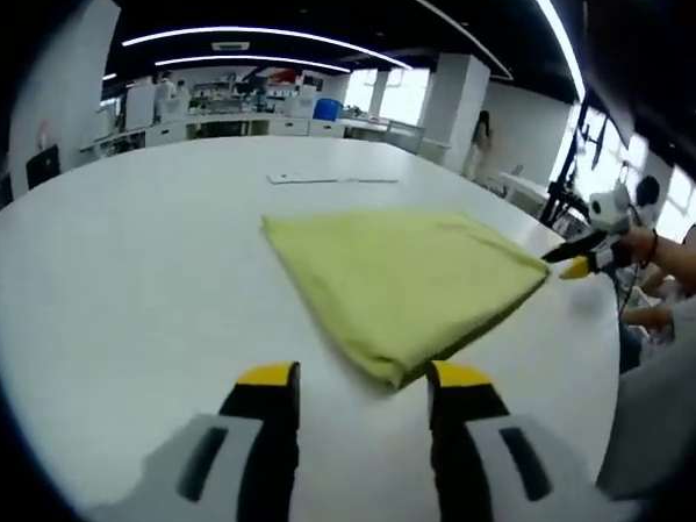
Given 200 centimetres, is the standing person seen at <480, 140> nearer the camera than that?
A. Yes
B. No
B. No
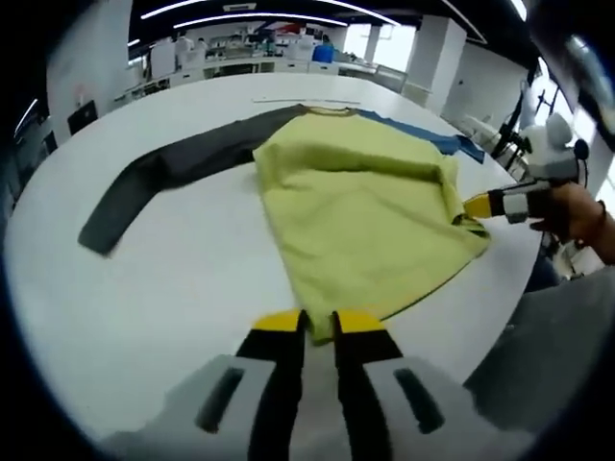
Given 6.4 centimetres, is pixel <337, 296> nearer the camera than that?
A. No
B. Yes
A. No
